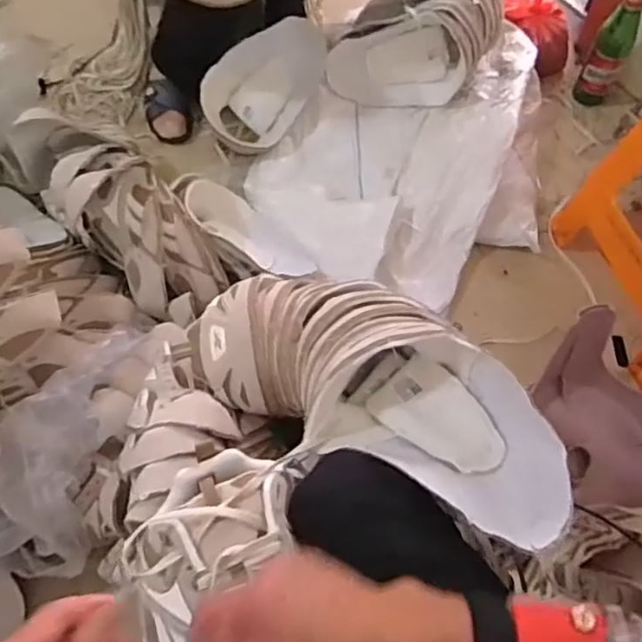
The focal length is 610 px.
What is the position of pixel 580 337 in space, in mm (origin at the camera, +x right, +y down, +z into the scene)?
(402, 22, 929)

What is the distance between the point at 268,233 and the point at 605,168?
573mm

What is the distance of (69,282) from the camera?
91.3 centimetres

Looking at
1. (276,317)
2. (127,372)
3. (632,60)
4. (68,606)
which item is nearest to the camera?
(68,606)

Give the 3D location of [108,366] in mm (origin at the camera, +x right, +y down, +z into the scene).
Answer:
(-265, 53, 783)

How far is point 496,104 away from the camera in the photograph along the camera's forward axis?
108.9cm

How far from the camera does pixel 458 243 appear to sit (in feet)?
3.485

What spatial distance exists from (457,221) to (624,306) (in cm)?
32.2

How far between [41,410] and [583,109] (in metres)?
1.199

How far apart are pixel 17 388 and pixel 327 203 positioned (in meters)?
0.544

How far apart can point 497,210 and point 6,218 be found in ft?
2.832

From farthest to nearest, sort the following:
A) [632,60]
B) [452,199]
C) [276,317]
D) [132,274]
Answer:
[632,60], [452,199], [132,274], [276,317]

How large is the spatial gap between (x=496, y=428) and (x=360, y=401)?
5.44 inches

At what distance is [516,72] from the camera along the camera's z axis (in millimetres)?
1134

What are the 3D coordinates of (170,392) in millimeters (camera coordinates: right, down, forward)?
(-160, 74, 668)

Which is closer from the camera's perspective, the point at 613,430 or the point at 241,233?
the point at 613,430

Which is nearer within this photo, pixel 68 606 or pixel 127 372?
pixel 68 606

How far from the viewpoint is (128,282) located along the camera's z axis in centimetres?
93.8

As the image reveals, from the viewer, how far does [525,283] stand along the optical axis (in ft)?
3.528

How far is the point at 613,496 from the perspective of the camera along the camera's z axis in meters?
0.959

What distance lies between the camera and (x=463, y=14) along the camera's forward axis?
101.6 cm

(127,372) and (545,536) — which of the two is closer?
(545,536)

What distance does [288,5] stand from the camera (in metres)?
1.032
